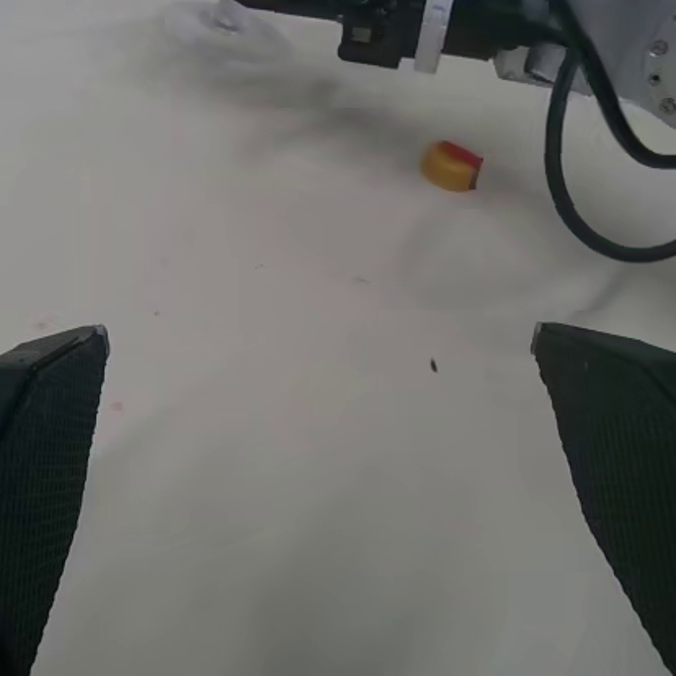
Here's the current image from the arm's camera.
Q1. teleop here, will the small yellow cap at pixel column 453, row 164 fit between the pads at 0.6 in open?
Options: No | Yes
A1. No

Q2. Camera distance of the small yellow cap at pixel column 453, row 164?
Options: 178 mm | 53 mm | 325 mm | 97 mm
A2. 325 mm

